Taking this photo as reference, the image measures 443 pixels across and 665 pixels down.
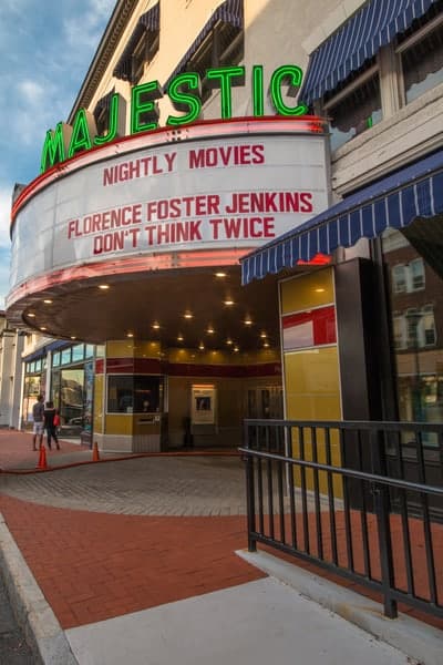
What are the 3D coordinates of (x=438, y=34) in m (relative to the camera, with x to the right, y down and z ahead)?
(3.06, -4.20, 6.39)

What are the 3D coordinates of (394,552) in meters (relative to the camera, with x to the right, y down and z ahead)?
(1.69, 2.15, 4.41)

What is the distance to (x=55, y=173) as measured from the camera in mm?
9383

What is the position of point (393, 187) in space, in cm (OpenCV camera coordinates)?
(152, -128, 399)

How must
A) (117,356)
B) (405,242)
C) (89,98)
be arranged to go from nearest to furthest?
1. (405,242)
2. (117,356)
3. (89,98)

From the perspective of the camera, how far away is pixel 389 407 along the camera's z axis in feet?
21.6

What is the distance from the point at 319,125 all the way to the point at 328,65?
1.00 metres

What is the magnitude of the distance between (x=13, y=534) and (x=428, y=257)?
6.54m

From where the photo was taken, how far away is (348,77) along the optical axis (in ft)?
25.4

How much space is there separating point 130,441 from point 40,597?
1159 cm

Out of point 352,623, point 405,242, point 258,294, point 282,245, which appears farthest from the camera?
point 258,294

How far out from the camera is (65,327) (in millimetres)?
13469

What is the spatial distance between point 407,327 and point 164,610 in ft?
16.1

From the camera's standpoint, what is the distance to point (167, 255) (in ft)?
25.3

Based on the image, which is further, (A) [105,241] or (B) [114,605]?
(A) [105,241]

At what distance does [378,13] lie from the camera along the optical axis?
273 inches

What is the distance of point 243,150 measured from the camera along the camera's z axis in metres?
7.84

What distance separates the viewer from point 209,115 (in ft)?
39.2

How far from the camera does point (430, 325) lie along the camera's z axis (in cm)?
620

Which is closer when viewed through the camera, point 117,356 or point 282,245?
point 282,245

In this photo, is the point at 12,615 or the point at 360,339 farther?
the point at 360,339

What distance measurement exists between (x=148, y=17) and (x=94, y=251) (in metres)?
11.8

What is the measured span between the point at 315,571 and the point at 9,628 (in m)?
2.57
